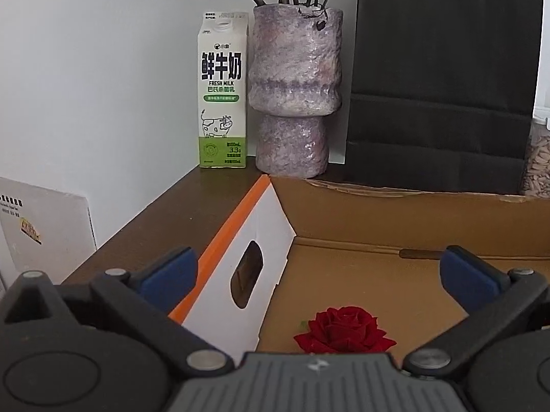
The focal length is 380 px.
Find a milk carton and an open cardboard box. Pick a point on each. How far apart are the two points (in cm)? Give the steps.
Milk carton: pixel (222, 92), depth ≈ 53.5 cm
Open cardboard box: pixel (425, 217), depth ≈ 34.8 cm
Offset across the image ≈ 28.3 cm
Depth offset = 53.5 − 34.8 = 18.7 cm
Straight-line distance = √(offset across the image² + depth offset²) = √(28.3² + 18.7²) = 33.9 cm
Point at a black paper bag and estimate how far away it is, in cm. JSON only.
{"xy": [446, 69], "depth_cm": 47.3}
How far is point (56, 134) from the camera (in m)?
0.72
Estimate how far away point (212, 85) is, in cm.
53.0
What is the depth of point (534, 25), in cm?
42.4
